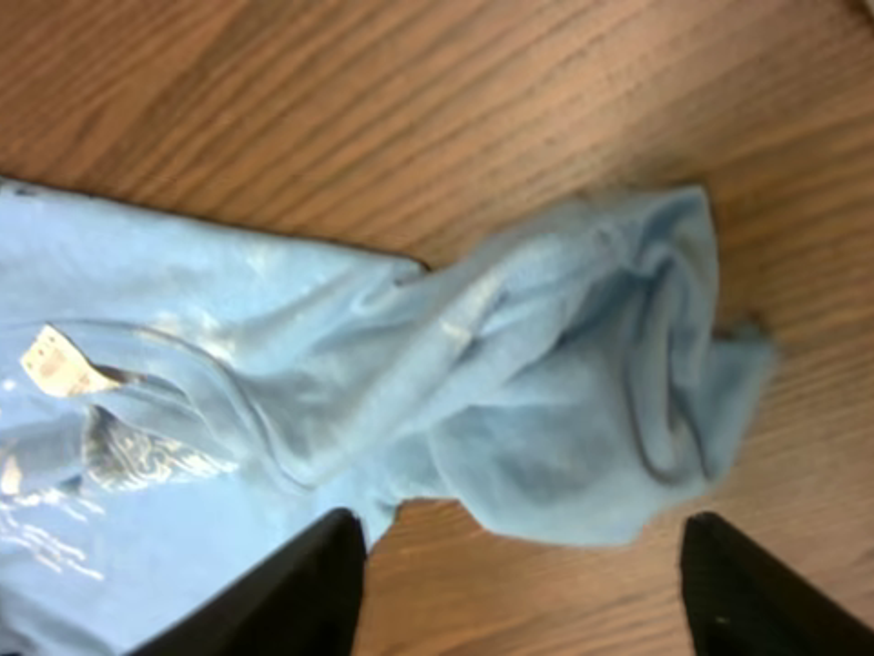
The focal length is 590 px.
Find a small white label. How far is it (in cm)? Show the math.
Position in the image: (55, 363)
Opposite edges: (31, 344), (88, 393)
Apparent span = √((88 − 31)² + (393 − 344)²) = 75 px
Physical span ≈ 3.6 cm
Depth = focal length × physical span / apparent span = 590 × 3.6 / 75 = 28.3 cm
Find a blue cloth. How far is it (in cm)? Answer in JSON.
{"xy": [516, 381], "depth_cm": 22.1}
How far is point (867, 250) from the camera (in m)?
0.20
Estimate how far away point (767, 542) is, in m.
0.24
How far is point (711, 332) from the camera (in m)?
0.21
